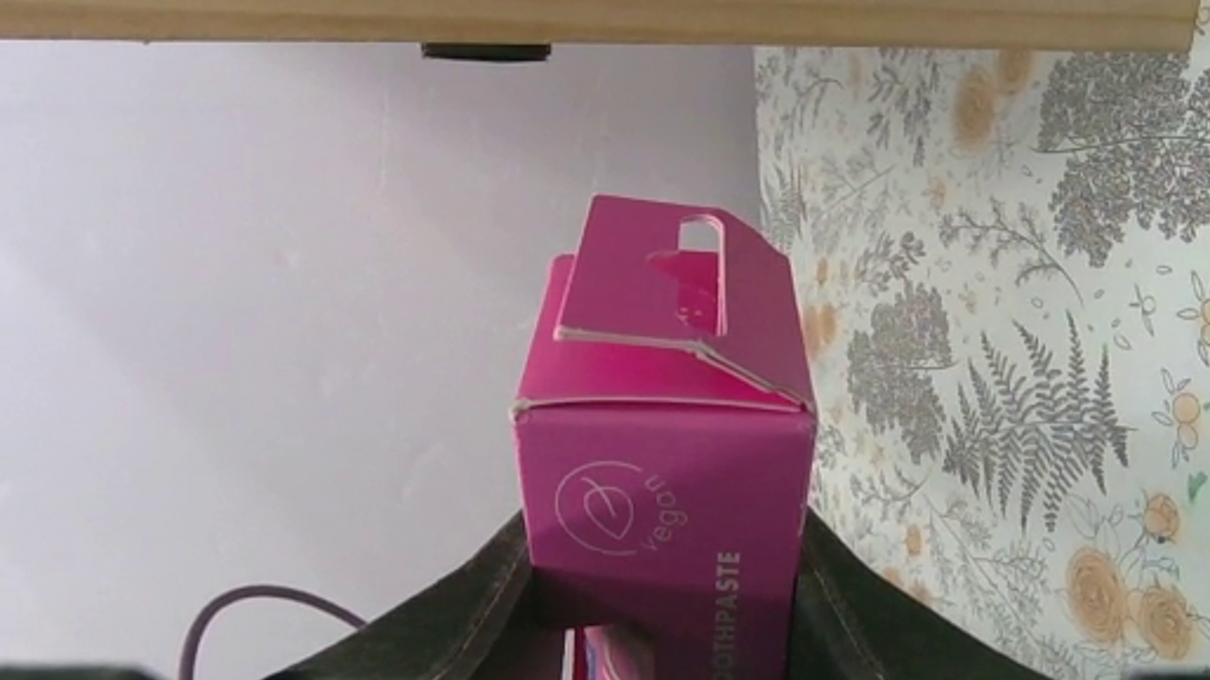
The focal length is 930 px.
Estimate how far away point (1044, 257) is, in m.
0.41
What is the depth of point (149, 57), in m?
0.77
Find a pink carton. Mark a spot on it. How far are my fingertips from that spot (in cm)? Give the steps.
Where the fingertips would meet: at (670, 510), depth ≈ 14.9 cm
Pink carton: at (665, 405), depth ≈ 9.8 cm
Ahead = object depth − fingertip depth = 9.8 − 14.9 = -5.1 cm
Right of the fingertips ≈ 0.0 cm
Down from the fingertips ≈ -1.8 cm
Total distance = √(ahead² + right² + down²) = √((-5.1)² + 0.0² + (-1.8)²) = 5.4 cm
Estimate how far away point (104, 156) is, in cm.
77.1
